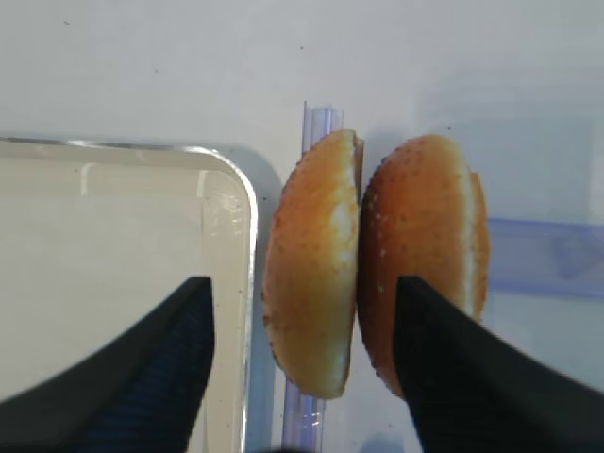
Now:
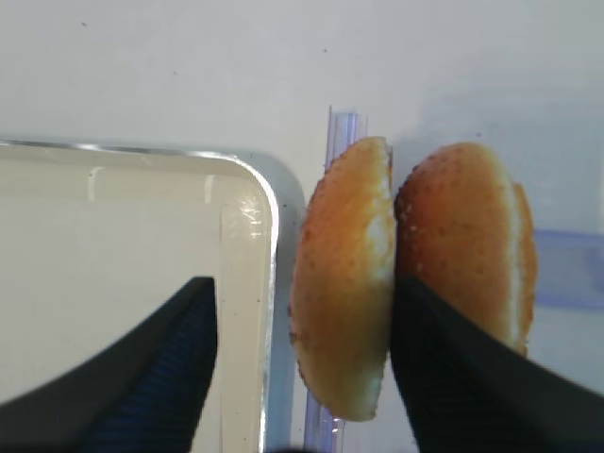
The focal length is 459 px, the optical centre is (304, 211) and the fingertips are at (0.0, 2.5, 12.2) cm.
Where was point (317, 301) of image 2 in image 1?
[286, 284]
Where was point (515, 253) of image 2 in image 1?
[469, 237]
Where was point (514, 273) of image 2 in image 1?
[468, 255]
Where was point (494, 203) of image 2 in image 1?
[450, 190]
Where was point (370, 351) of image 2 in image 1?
[335, 329]
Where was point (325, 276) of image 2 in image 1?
[292, 260]
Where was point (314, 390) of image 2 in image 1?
[285, 368]
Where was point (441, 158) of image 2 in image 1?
[405, 149]
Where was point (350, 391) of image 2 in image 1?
[318, 368]
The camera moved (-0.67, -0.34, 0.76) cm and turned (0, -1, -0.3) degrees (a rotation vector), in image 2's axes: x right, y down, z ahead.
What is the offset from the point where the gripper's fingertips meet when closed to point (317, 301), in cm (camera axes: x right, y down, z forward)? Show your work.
In image 1: (286, 284)
Lens distortion: small
Corrected for the turn = (286, 284) rotated by (0, 1, 0.3) degrees = (294, 284)
Disparity in x = 294 − 317 = -23 px
Pixels from centre = 294 − 304 = -10 px
Depth = (focal length × move right − pixels from centre × move ahead) ÷ disparity = (459 × (-0.67) − (-10) × 0.76) ÷ (-23) = (-307.53 − (-7.6)) ÷ (-23) = -299.93 ÷ (-23) = 13.0 cm
Right of the camera = (x − centre x) × depth ÷ focal length = (317 − 304) × 13.0 ÷ 459 = 0.4 cm
Down from the camera = (y − centre y) × depth ÷ focal length = (301 − 211) × 13.0 ÷ 459 = 2.5 cm
Offset = (right, down, depth) − fingertips = (0.4, 2.5, 13.0) − (0.0, 2.5, 12.2) = (0.4, 0.0, 0.8) cm
Between the fingers? maybe
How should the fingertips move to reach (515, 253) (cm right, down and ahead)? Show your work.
In image 1: (469, 237)
Lens distortion: small
Corrected for the turn = (469, 237) rotated by (0, 1, 0.3) degrees = (478, 238)
Disparity in x = 478 − 515 = -37 px
Pixels from centre = 478 − 304 = 174 px
Depth = (focal length × move right − pixels from centre × move ahead) ÷ disparity = (459 × (-0.67) − 174 × 0.76) ÷ (-37) = (-307.53 − 132.24) ÷ (-37) = -439.77 ÷ (-37) = 11.9 cm
Right of the camera = (x − centre x) × depth ÷ focal length = (515 − 304) × 11.9 ÷ 459 = 5.5 cm
Down from the camera = (y − centre y) × depth ÷ focal length = (253 − 211) × 11.9 ÷ 459 = 1.1 cm
Offset = (right, down, depth) − fingertips = (5.5, 1.1, 11.9) − (0.0, 2.5, 12.2) = (5.5, -1.4, -0.3) cm
Between the fingers? no
